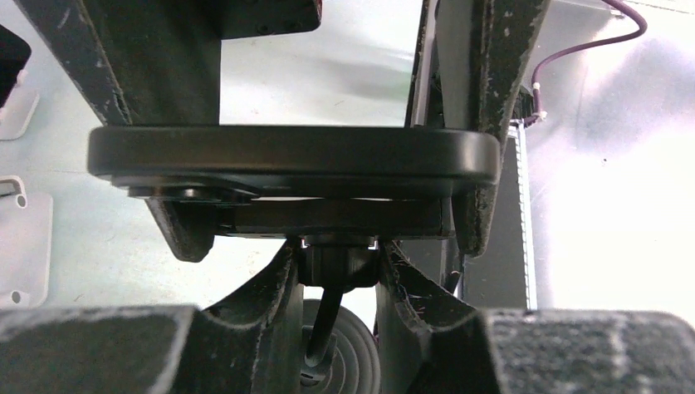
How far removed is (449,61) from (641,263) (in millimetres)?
377

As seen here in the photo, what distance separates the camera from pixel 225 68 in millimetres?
432

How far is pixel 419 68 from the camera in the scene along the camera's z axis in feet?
1.513

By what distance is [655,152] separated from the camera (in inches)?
16.40

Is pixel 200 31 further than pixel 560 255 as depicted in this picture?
No

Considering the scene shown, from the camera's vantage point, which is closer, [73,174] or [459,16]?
[459,16]

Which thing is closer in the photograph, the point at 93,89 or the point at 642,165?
the point at 93,89

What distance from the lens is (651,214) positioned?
37.2 centimetres

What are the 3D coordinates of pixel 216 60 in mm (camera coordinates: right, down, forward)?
(-46, -48, 125)

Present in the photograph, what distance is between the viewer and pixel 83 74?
3.00 inches

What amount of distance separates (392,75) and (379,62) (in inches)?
1.05

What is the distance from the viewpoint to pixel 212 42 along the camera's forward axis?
123 mm

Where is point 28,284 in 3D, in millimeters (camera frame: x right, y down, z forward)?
(-255, 70, 285)

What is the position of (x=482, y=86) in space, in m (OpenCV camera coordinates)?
(0.027, -0.022, 0.071)

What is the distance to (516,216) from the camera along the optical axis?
0.356m

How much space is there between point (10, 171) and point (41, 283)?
132 millimetres

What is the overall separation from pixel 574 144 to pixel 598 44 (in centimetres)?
21.1

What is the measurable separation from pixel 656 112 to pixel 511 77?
1.757ft

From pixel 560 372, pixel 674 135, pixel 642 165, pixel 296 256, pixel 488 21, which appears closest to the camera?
pixel 560 372

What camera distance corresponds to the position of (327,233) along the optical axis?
109 mm

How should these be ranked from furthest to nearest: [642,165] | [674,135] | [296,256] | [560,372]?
1. [674,135]
2. [642,165]
3. [296,256]
4. [560,372]

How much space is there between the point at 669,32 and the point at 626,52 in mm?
114

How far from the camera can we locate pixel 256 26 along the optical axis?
124 mm
